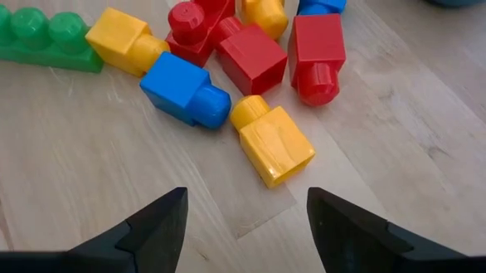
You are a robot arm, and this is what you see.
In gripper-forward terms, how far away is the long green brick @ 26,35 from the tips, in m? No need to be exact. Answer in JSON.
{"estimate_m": 0.13}
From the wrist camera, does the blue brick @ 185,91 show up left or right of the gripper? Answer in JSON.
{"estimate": "left"}
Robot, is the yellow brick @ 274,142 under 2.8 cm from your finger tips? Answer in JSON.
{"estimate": false}
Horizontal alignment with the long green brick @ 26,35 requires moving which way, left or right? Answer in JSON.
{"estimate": "left"}
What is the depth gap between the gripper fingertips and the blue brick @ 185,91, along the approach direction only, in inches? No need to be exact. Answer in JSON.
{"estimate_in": 3}
